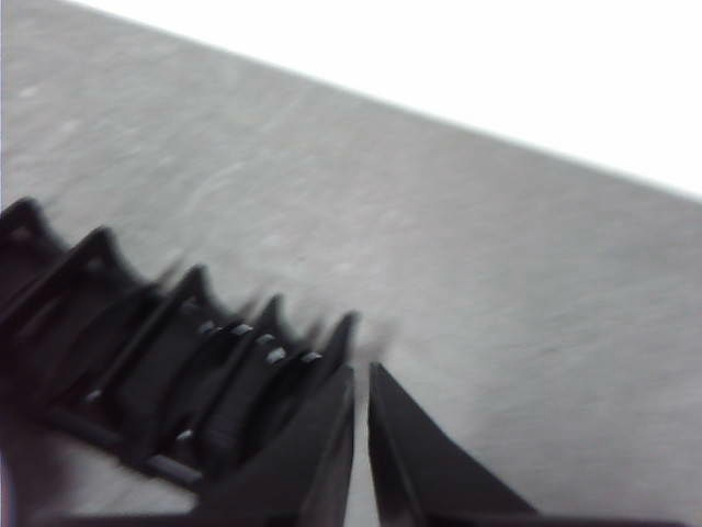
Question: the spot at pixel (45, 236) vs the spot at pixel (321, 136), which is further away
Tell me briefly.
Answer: The spot at pixel (321, 136), it's more distant.

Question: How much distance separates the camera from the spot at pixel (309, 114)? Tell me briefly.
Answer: The depth is 0.589 m.

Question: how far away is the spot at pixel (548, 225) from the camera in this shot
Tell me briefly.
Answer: Roughly 0.513 m from the viewpoint.

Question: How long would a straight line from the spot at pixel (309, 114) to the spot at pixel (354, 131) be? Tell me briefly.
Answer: About 0.059 m.

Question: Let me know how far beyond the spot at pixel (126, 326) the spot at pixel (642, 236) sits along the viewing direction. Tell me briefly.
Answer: My estimate is 0.167 m.

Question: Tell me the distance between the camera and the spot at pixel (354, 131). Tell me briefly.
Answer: 0.580 m from the camera.

